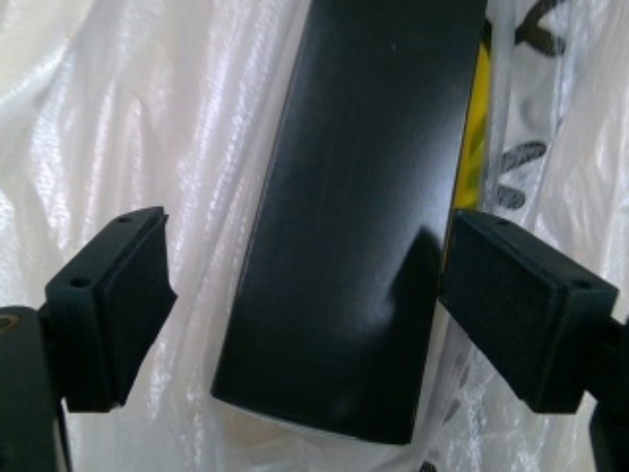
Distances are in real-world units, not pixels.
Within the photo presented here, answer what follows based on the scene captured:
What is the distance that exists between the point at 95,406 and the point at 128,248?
30mm

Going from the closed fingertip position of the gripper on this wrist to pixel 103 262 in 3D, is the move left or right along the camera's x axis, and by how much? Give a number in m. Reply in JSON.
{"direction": "left", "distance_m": 0.038}

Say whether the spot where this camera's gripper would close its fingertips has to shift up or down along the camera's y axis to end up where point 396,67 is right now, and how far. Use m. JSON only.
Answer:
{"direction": "up", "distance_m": 0.049}

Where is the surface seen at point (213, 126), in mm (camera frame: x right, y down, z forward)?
(-41, -44, 170)

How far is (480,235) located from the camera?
90 mm

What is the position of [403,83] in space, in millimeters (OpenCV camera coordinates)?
(22, -37, 107)

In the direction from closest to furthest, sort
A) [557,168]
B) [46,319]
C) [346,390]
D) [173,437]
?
[46,319], [346,390], [173,437], [557,168]

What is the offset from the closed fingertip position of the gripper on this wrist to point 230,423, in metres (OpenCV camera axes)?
(-0.030, 0.060, 0.037)

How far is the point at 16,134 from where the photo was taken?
16.6cm

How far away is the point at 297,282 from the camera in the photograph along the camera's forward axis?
9.6 cm

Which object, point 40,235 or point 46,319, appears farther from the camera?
point 40,235

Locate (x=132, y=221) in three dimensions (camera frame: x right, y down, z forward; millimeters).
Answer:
(-41, -3, 93)

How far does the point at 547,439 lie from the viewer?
6.18 inches

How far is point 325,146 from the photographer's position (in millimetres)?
101

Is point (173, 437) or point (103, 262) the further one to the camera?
point (173, 437)

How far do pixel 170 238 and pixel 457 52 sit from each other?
4.56 inches

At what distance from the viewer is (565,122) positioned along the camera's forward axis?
0.179 meters

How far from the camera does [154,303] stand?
91 millimetres

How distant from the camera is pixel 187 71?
0.571ft

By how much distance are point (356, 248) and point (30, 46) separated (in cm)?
17.4

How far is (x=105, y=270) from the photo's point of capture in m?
0.073

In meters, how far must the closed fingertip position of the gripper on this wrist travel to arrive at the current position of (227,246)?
0.059

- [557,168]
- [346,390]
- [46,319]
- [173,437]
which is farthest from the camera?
[557,168]

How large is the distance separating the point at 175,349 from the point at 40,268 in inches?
2.47

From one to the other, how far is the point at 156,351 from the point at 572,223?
0.165 meters

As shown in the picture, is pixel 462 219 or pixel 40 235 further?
pixel 40 235

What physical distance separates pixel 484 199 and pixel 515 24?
0.252 feet
